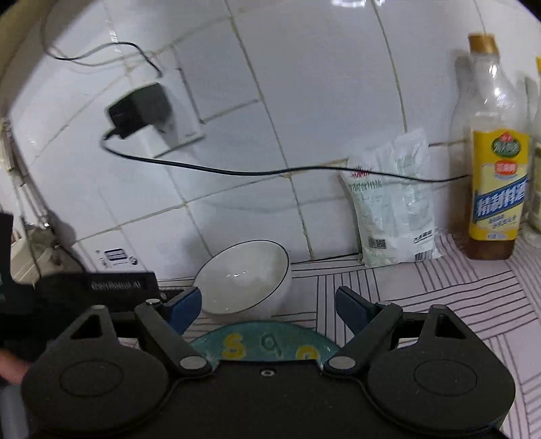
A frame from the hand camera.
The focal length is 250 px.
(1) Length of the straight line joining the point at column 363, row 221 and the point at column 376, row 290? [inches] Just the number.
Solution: 3.1
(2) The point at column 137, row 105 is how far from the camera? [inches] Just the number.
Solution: 7.5
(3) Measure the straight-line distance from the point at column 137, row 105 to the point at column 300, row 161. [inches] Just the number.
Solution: 7.3
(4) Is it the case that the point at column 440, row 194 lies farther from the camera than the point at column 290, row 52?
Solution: yes
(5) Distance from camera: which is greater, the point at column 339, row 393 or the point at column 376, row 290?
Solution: point at column 376, row 290
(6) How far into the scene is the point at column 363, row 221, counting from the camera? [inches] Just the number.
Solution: 10.2
